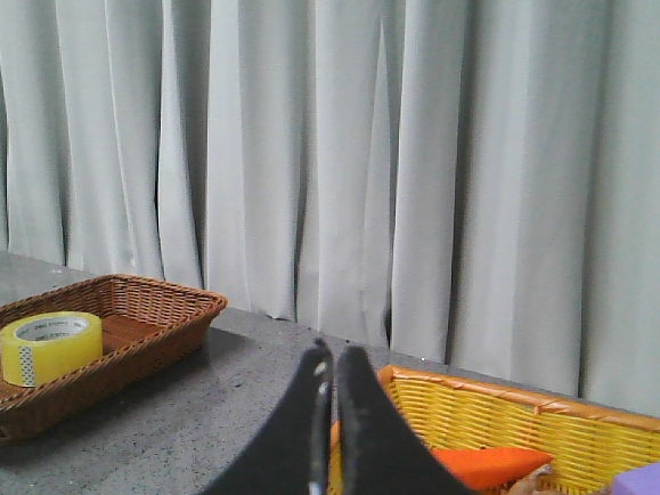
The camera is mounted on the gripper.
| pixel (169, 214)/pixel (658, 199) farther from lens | pixel (169, 214) |
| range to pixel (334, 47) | 70.2cm |
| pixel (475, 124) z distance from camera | 68.5cm |
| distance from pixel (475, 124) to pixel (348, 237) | 21.9cm |
